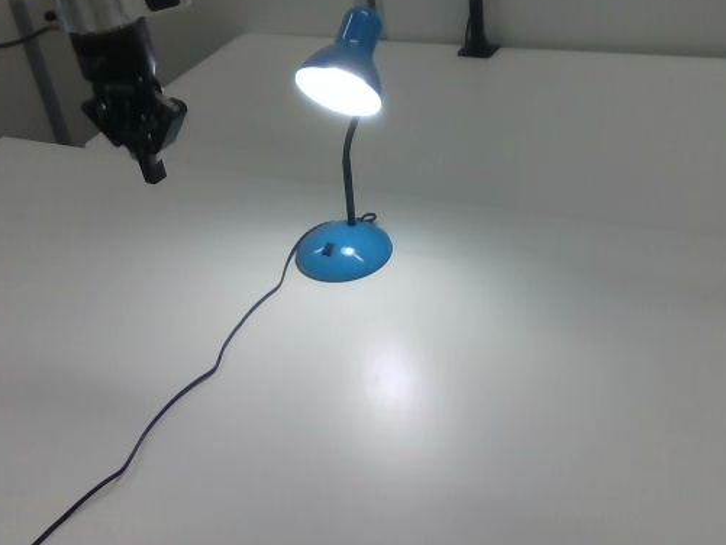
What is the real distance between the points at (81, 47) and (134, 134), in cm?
10.5
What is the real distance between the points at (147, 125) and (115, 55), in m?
0.091
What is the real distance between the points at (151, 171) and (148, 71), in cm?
11.6
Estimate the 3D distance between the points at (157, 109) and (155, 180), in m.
0.083
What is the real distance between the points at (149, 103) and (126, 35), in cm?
7.2
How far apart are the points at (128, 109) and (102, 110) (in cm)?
6.0
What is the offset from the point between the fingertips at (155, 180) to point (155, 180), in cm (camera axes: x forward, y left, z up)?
-1.2, -0.3, -0.1
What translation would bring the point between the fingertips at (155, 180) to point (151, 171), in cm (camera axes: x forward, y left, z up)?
-2.0, 0.0, 0.8
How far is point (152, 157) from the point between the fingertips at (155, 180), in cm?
3.7
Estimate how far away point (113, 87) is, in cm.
89.7
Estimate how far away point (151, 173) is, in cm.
94.1
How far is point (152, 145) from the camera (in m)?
0.914
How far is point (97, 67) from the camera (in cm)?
85.5
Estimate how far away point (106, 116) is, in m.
0.938
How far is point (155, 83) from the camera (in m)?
0.887
